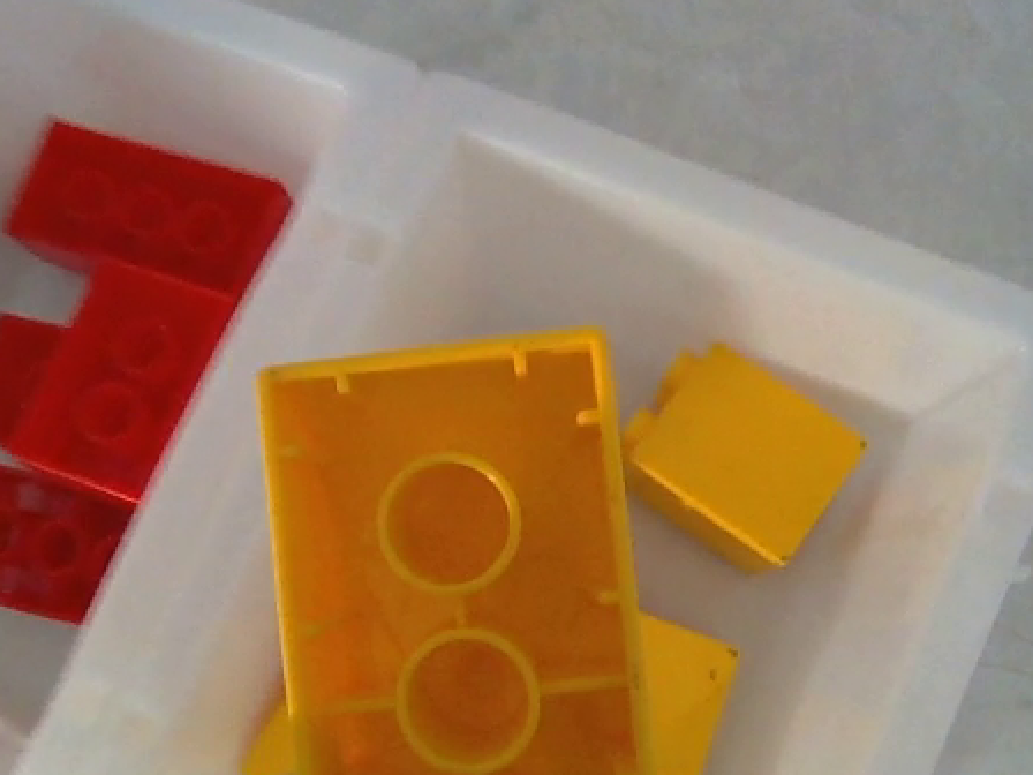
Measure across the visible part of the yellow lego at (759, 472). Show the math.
True span ≈ 4.0 cm
Opposite edges: (658, 401), (819, 514)
Apparent span = √((819 - 658)² + (514 - 401)²) = 197 px
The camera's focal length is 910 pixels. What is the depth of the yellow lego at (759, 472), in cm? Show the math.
Distance from the camera = focal length · true span / apparent span = 910 · 4.0 / 197 = 18.5 cm
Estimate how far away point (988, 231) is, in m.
0.226
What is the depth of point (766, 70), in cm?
23.9
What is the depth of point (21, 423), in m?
0.187
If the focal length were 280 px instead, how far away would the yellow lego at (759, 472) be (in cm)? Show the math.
Distance from the camera = focal length · true span / apparent span = 280 · 4.0 / 197 = 5.7 cm
